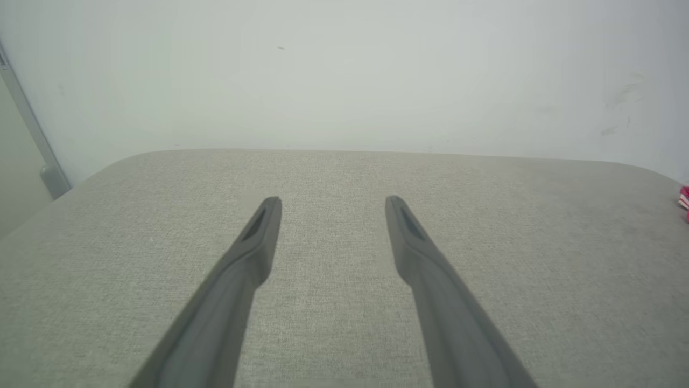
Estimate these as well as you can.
I wonder if the surface at (306, 321) is further away from the camera than the surface at (197, 362).
Options: No | Yes
Answer: Yes
Estimate how far from the lens the surface at (202, 95) is.
Options: 14 cm | 29 cm | 61 cm
Answer: 61 cm
Is the surface at (440, 179) located more distant from the camera compared to the surface at (419, 42)?
Options: Yes | No
Answer: No
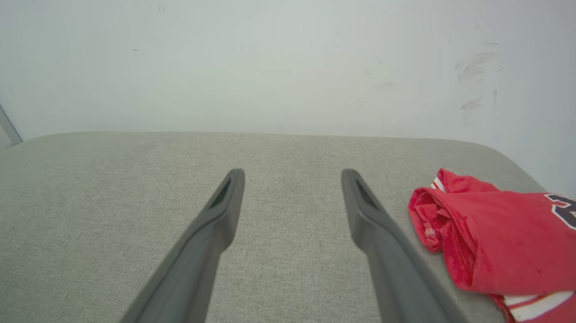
I wonder if the surface at (316, 256) is further away from the camera than the surface at (420, 125).
Options: Yes | No
Answer: No
Estimate how far from the lens the surface at (318, 23) is.
Options: 56 cm | 119 cm
Answer: 56 cm
Is the surface at (377, 20) located more distant from the camera compared to the surface at (136, 37)?
Options: Yes | No
Answer: No
